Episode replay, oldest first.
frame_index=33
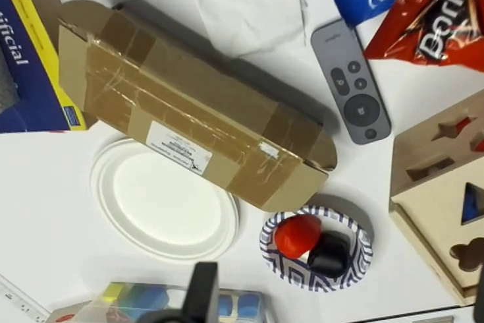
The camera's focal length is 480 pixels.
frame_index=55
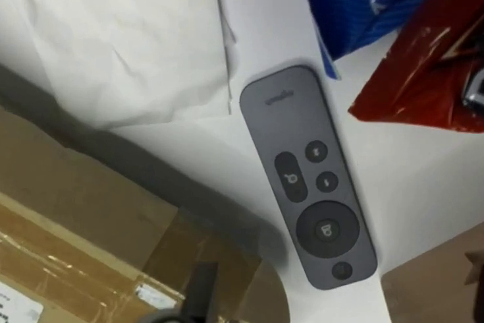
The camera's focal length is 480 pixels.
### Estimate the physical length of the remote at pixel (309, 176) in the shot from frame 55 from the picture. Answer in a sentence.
From one end to the other, the remote at pixel (309, 176) in the shot from frame 55 is roughly 13.9cm.

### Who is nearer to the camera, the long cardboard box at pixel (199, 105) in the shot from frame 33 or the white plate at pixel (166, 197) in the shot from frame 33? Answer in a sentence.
When the long cardboard box at pixel (199, 105) in the shot from frame 33 and the white plate at pixel (166, 197) in the shot from frame 33 are compared by distance to the camera, the closer is the long cardboard box.

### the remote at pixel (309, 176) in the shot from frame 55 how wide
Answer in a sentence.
The estimated width of the remote at pixel (309, 176) in the shot from frame 55 is 4.7cm.

